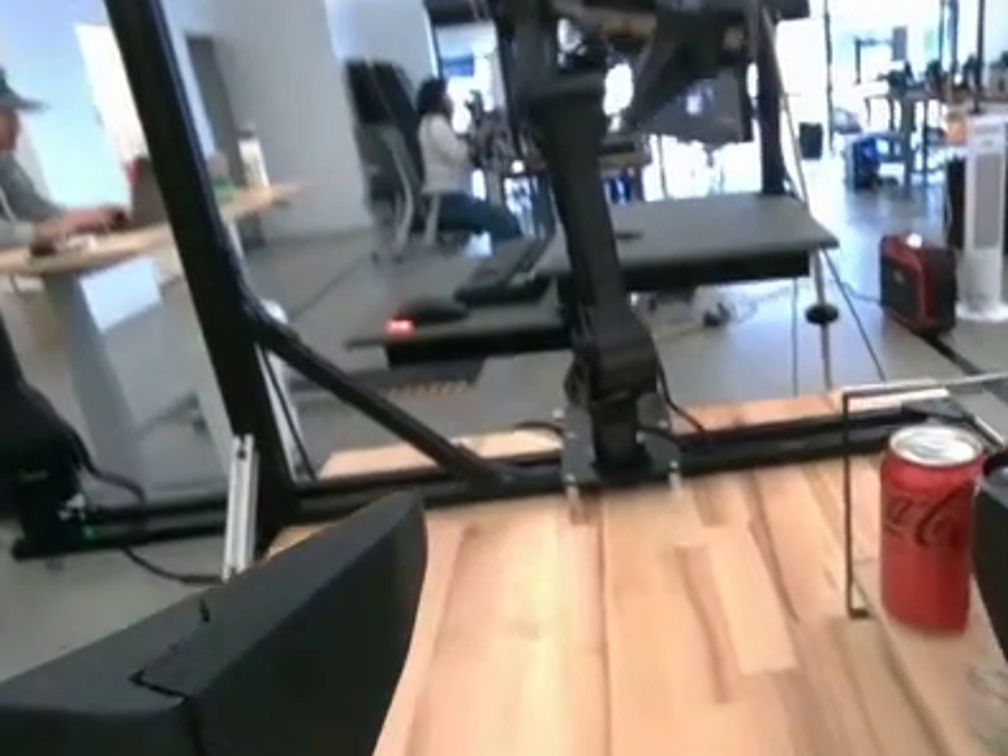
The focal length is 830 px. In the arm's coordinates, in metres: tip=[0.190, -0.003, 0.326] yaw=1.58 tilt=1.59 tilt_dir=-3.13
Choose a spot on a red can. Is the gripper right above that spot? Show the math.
Red can: pixel (932, 451)
Where the gripper would land: below the picture
Error right in the picture ≈ 0.155 m
Error up in the picture ≈ 0.359 m
Picture right, in the arm's axes = (cos(yaw), sin(yaw)) = (cos(1.58), sin(1.58)) = (-0.009, 1.000)
Picture up, in the arm's axes = (-sin(yaw), cos(yaw)) = (-1.000, -0.009)
Move = error right · picture right + error up · picture up = 0.155 · (-0.009, 1.000) + 0.359 · (-1.000, -0.009) = (-0.360, 0.152) m
Target = tip + move = (0.190, -0.003) + (-0.360, 0.152) = (-0.170, 0.149) m
Distance to move = √((-0.360)² + 0.152²) = 0.391 m
Lined up (within 0.02 m)? 0.391 ≥ 0.02, so no
